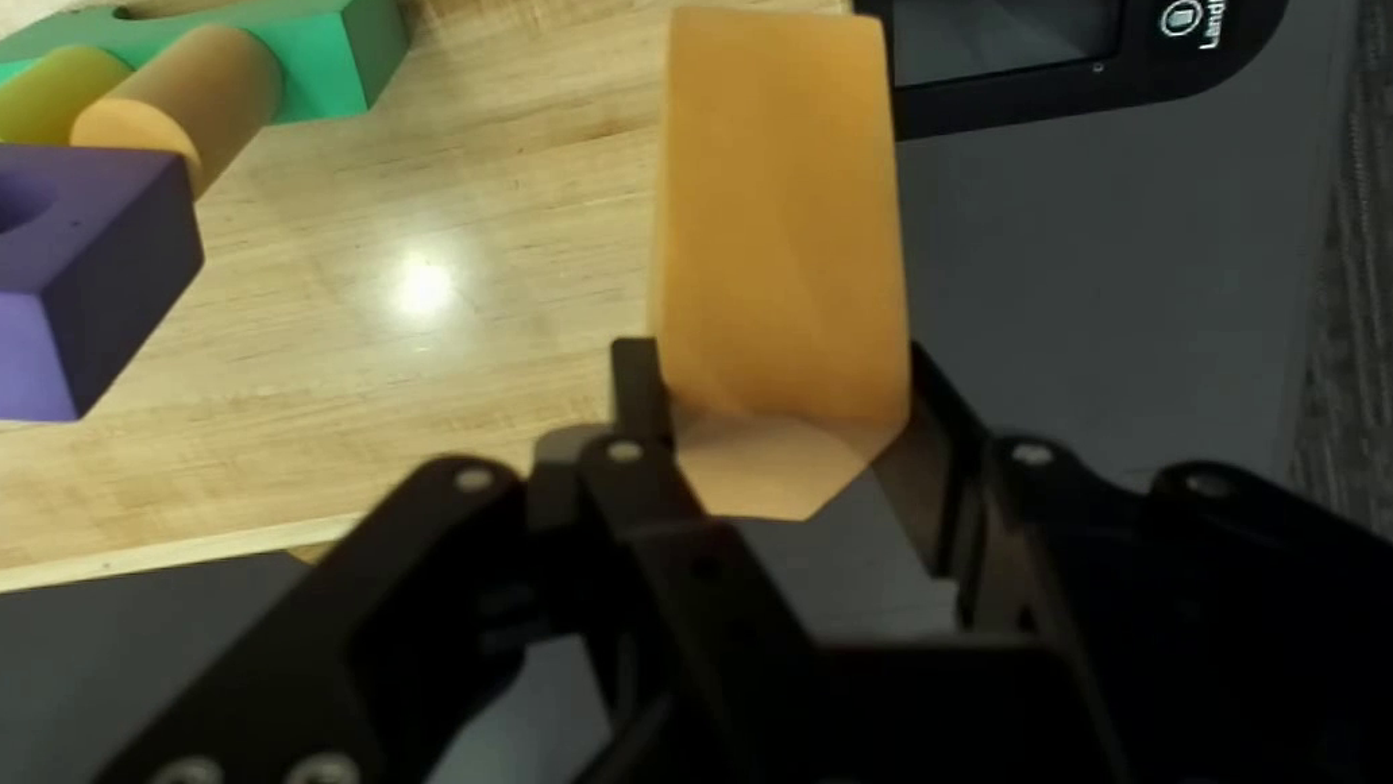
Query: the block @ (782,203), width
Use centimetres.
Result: Just about 4.0 centimetres.
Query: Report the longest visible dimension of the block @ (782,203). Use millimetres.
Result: It's about 93 millimetres long.
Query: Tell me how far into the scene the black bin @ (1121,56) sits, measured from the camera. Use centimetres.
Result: I'd say 89.5 centimetres.
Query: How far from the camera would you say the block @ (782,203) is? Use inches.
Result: I'd estimate 6.5 inches.
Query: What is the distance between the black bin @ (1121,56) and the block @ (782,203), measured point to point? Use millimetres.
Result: My estimate is 878 millimetres.
